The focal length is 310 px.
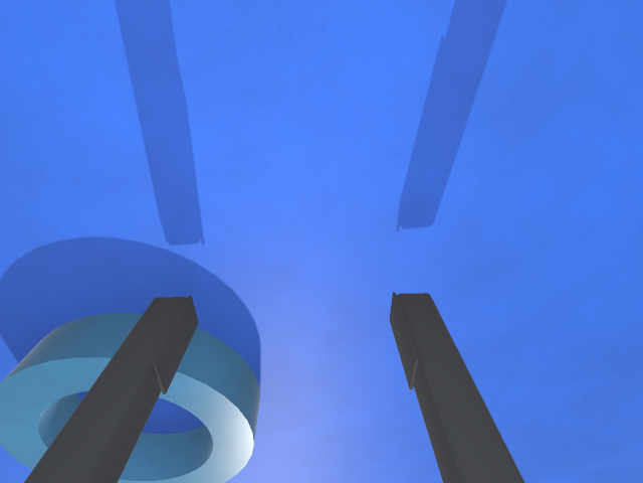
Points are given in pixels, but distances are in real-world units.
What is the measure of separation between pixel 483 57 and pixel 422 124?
2.5cm

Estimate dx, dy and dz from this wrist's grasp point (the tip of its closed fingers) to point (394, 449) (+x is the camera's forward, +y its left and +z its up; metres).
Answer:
(0.087, -0.059, -0.111)

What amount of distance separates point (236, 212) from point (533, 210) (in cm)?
11.5

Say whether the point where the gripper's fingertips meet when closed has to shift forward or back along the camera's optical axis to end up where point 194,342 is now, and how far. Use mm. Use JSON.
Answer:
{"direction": "forward", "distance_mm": 19}

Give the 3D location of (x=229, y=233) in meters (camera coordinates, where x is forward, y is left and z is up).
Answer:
(0.121, 0.036, 0.003)

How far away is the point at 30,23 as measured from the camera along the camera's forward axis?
8.6 cm

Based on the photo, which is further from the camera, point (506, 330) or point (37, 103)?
point (506, 330)

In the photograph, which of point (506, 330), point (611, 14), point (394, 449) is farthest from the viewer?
point (394, 449)

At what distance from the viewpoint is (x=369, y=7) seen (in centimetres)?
8.8

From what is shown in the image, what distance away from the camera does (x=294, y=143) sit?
105 millimetres

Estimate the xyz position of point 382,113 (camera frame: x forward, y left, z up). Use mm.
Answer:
(102, -20, 42)

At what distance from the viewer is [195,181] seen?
4.35 inches

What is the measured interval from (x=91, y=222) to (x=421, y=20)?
0.427 ft

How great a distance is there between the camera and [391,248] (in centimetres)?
12.8

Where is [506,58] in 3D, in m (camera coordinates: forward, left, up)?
(0.096, -0.057, 0.056)

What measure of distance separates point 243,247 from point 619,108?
14.0 cm

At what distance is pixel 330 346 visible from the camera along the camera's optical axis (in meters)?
0.155

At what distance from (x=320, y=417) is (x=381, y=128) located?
0.535 ft

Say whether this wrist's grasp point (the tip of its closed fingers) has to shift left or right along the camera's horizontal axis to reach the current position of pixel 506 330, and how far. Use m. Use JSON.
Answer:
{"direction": "right", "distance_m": 0.102}

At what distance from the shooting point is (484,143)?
0.108 m

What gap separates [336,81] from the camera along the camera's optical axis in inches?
3.80

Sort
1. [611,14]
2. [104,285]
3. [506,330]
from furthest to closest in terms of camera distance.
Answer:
[506,330] → [104,285] → [611,14]

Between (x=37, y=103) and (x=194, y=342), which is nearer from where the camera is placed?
(x=37, y=103)

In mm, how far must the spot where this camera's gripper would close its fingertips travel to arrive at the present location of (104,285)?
81

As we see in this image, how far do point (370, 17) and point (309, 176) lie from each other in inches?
1.95

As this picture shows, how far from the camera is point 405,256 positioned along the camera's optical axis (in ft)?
0.427

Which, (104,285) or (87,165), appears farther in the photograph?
(104,285)
